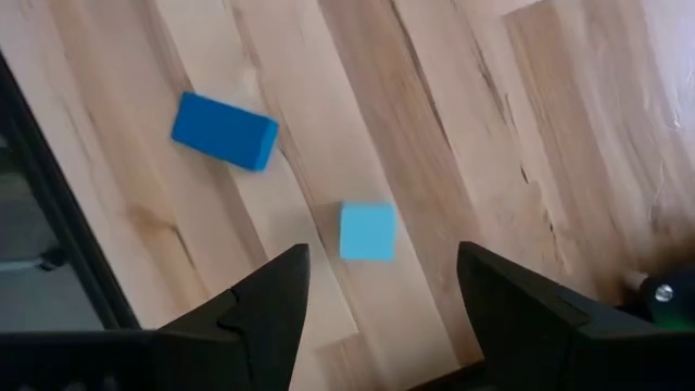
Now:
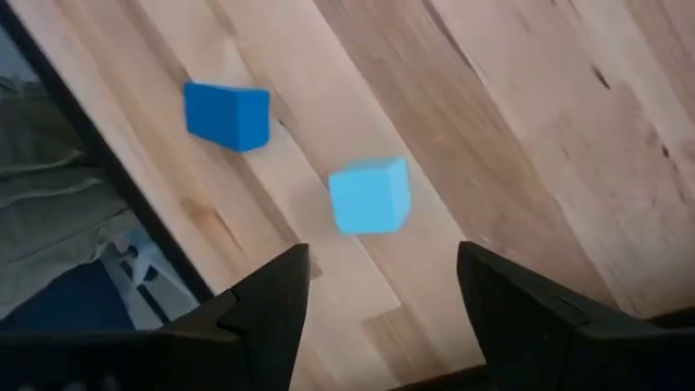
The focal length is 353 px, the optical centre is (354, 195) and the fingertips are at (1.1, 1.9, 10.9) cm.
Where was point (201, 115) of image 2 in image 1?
[194, 126]
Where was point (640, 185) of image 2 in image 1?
[536, 247]
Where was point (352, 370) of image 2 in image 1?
out of view
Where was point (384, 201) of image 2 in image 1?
[388, 234]
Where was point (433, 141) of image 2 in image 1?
[415, 195]
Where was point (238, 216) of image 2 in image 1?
[203, 234]
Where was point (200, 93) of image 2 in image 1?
[200, 106]
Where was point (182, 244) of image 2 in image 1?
[111, 261]
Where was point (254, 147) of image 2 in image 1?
[259, 169]
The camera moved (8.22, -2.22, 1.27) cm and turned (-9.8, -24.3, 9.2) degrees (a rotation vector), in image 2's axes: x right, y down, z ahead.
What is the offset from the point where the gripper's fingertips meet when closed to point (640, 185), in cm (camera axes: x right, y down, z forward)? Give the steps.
Match in image 1: (536, 247)
Lens distortion: small
Corrected for the turn = (536, 247) rotated by (9.8, 24.3, -9.2) degrees = (801, 137)
Parallax in x = 801 - 640 = 161 px
Pixels from centre = 801 - 354 = 447 px
Depth = (focal length * move right - pixels from centre * move ahead) / parallax = (353 * 8.22 - 447 * 1.27) / 161 = (2901.66 - 567.69) / 161 = 2333.97 / 161 = 14.5 cm
Right of the camera: about 11.9 cm
Down from the camera: about -0.4 cm
Offset = (right, down, depth) - fingertips = (11.9, -0.4, 14.5) - (1.1, 1.9, 10.9) = (10.8, -2.3, 3.6) cm
Would closing now pinch that exact spot? no
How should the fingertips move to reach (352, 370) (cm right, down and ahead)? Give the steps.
Match in image 1: out of view, so can't triangulate
Depth: about 23.4 cm
Right of the camera = (x - centre x) * depth / focal length = (352 - 354) * 23.4 / 353 = -0.1 cm
Down from the camera = (y - centre y) * depth / focal length = (370 - 195) * 23.4 / 353 = 11.6 cm
Offset = (right, down, depth) - fingertips = (-0.1, 11.6, 23.4) - (1.1, 1.9, 10.9) = (-1.2, 9.7, 12.5) cm
Would closing now pinch that exact spot? no
